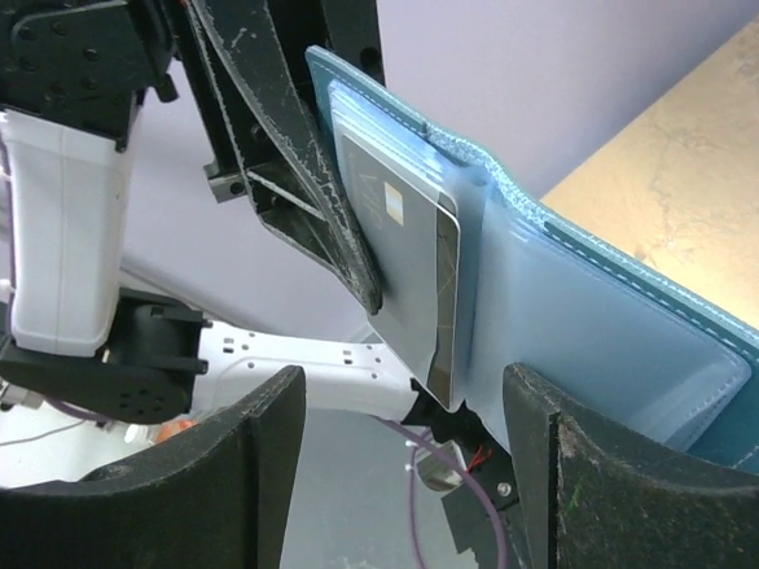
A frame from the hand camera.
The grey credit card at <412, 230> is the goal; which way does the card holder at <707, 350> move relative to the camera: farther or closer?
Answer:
Farther.
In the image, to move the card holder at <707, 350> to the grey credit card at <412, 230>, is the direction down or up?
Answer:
Up.
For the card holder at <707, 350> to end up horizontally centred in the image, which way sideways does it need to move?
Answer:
Left.
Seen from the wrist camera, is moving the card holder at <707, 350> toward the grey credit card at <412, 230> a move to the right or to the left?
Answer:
Left.
